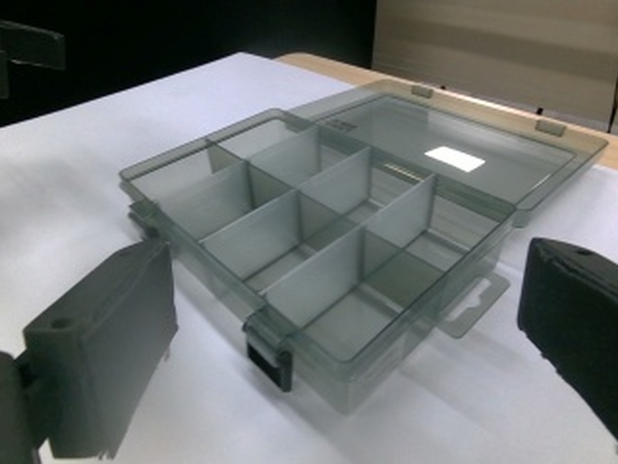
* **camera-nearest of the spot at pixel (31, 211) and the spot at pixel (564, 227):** the spot at pixel (564, 227)
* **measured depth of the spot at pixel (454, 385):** 7.1 inches
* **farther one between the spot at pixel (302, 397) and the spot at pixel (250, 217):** the spot at pixel (250, 217)
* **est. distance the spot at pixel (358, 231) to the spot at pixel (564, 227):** 5.6 inches
